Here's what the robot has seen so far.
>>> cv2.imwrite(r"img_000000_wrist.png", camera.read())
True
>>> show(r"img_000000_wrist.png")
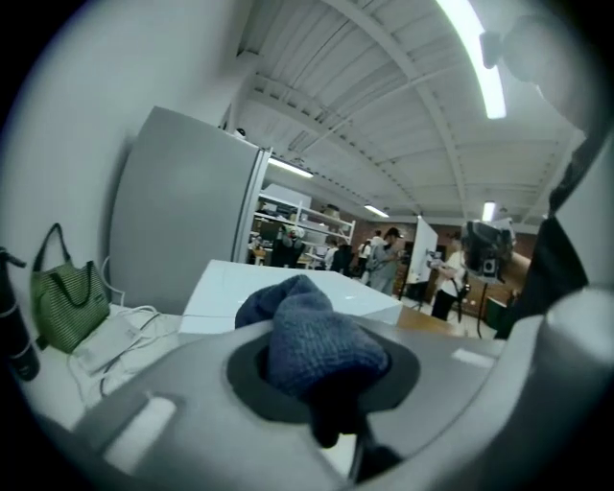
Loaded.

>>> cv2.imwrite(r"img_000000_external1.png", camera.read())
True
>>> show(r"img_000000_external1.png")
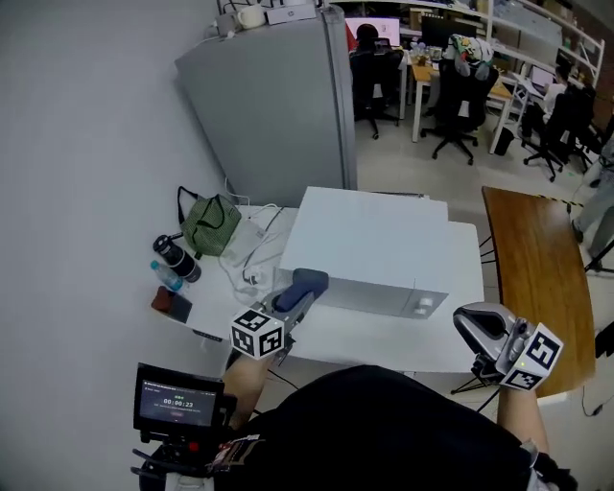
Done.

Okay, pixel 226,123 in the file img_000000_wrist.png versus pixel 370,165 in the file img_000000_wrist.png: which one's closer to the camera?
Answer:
pixel 226,123 in the file img_000000_wrist.png
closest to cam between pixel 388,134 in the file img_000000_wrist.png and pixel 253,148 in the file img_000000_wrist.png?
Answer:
pixel 253,148 in the file img_000000_wrist.png
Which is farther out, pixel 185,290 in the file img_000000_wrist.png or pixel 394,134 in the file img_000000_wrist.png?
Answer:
pixel 394,134 in the file img_000000_wrist.png
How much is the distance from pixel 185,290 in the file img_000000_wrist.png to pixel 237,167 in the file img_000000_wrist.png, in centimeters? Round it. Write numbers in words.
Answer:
fifty-three centimetres
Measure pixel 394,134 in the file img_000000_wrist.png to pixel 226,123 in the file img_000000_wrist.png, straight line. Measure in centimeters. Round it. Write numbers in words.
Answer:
two hundred fifteen centimetres
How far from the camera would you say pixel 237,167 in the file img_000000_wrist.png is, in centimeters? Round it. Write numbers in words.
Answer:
fifty centimetres
